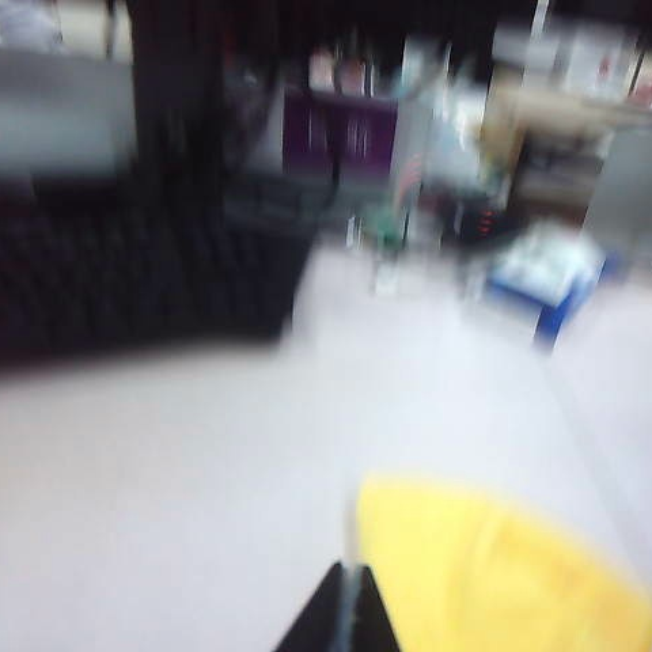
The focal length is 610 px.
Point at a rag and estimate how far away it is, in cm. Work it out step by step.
Location: (495, 577)
Edge pixels: (364, 563), (607, 563)
Span in pixels = 607 - 364 = 243 px
Physical span ≈ 12.6 cm
Distance = focal length * physical span / span in pixels = 610 * 12.6 / 243 = 31.6 cm
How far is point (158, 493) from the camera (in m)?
0.36
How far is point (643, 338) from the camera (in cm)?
59.5
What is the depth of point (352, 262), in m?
0.64
